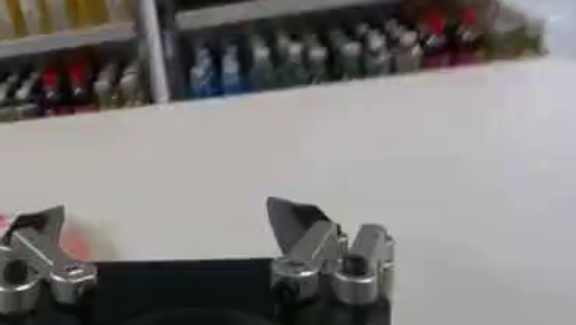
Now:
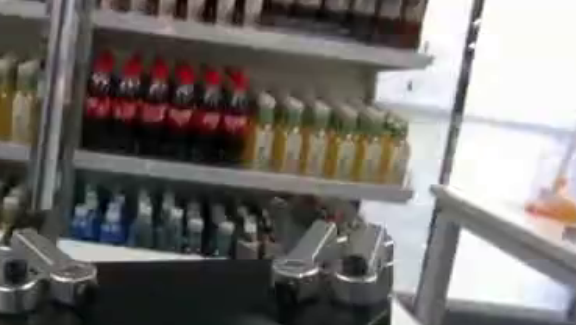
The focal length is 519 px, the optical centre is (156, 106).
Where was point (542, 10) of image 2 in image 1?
out of view
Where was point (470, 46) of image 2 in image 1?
out of view
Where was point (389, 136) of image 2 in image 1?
out of view
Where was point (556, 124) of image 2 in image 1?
out of view
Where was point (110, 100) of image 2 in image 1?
out of view
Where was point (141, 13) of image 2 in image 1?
out of view
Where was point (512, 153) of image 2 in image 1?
out of view
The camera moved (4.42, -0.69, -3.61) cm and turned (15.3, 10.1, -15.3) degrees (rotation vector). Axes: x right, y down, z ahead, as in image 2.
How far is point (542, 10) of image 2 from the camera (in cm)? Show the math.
In image 1: out of view, so can't triangulate
Estimated depth ≈ 195.2 cm
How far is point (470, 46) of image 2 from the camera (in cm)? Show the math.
In image 1: out of view, so can't triangulate
Estimated depth ≈ 122.5 cm
